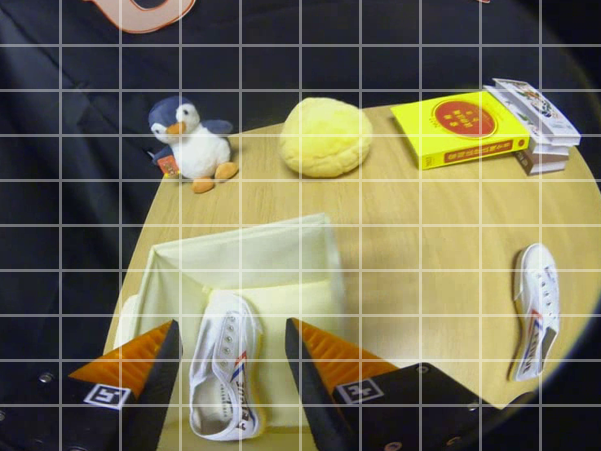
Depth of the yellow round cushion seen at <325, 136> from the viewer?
about 15.6 inches
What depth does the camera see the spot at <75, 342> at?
about 22.5 inches
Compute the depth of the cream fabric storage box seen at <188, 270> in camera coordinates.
about 11.4 inches
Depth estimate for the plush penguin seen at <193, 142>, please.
about 17.8 inches
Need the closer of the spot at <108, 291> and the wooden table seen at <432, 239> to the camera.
the wooden table seen at <432, 239>
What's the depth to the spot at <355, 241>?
about 15.7 inches
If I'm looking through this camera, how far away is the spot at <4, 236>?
about 14.9 inches
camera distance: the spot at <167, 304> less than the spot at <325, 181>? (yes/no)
yes
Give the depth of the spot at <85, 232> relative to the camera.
about 26.1 inches
